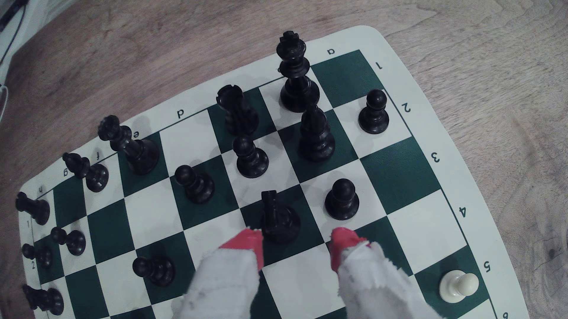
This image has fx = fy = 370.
### Find a knight. Give the pixel, then the depth in cm.
(277, 218), 18.3 cm

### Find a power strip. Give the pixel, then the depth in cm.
not in the image

